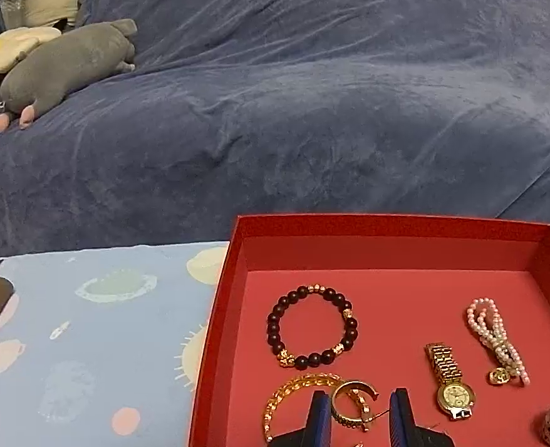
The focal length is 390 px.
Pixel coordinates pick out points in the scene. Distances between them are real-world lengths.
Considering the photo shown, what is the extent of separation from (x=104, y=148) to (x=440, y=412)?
0.759m

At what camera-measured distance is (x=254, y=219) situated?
10.54 inches

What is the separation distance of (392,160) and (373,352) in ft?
1.722

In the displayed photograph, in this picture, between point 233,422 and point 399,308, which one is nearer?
point 233,422

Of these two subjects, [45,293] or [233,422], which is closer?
[233,422]

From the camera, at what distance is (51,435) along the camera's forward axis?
0.188m

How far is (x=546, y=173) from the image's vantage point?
646 mm

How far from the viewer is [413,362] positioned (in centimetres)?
21.1

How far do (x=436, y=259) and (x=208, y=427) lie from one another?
0.203 meters

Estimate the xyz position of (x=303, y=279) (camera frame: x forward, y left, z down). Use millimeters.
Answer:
(279, -21, 41)

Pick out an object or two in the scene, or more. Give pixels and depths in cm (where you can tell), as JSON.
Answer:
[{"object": "gold hoop earring", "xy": [355, 404]}, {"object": "pearl bracelet", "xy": [496, 342]}, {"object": "gold chain bracelet", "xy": [286, 401]}, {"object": "blue-covered sofa", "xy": [361, 76], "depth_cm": 77.5}, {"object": "dark bead bracelet", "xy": [312, 333]}]

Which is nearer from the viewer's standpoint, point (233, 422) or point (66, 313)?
point (233, 422)

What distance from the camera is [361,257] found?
27.8cm

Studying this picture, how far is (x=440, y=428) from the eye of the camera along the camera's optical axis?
17.2 centimetres

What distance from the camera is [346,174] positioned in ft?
2.310

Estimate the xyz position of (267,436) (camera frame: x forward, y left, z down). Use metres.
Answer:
(0.179, 0.008, 0.107)

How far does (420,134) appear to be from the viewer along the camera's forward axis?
2.183 feet

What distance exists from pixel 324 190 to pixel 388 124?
6.66 inches
